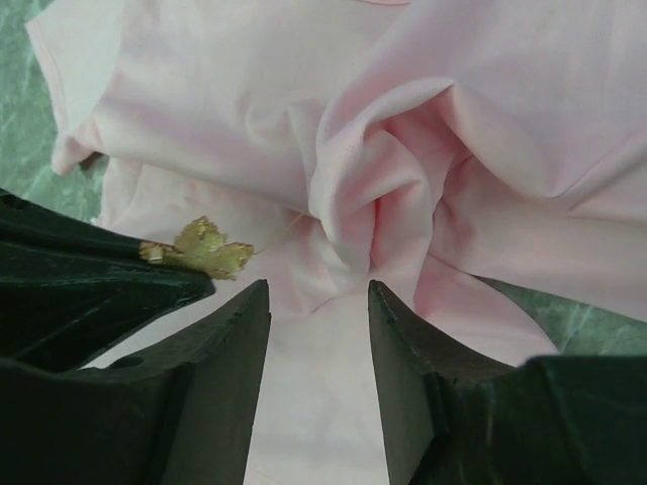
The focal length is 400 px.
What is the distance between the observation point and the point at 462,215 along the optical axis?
0.744ft

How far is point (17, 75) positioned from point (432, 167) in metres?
0.41

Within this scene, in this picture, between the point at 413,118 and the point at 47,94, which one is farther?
the point at 47,94

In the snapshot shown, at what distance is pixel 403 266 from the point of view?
0.22m

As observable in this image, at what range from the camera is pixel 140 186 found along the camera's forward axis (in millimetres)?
319

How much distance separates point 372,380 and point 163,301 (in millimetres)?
140

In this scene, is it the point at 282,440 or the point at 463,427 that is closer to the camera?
the point at 463,427

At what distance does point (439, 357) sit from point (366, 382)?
18.9 cm

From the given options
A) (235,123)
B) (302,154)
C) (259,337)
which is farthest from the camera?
(235,123)

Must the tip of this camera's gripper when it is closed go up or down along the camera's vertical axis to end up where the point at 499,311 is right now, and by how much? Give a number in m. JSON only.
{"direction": "down", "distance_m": 0.021}

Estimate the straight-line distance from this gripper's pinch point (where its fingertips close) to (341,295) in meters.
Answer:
0.11

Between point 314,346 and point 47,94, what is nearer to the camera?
point 314,346

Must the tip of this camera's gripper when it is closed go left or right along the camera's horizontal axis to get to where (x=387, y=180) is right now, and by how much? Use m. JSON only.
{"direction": "right", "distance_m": 0.031}

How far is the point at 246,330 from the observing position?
0.358 ft

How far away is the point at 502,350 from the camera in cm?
22.0

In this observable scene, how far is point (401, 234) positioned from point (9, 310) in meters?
0.17

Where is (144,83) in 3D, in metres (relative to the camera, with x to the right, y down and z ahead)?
(-0.147, -0.123, 0.310)

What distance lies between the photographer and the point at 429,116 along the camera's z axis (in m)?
0.20

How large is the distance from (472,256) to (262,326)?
0.14m

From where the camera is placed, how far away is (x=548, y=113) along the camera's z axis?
0.20 m

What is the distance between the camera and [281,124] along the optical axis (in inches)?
10.46

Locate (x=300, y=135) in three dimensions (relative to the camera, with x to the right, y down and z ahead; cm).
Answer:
(-2.0, -6.7, 25.5)

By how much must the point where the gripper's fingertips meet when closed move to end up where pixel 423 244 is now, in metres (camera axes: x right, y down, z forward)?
(0.053, -0.017, 0.057)

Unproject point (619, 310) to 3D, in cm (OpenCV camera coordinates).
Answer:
(14.4, 3.5, 19.7)

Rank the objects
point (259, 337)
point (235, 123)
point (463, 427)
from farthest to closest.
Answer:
1. point (235, 123)
2. point (259, 337)
3. point (463, 427)

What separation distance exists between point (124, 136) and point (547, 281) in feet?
0.98

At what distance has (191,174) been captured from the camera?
0.28m
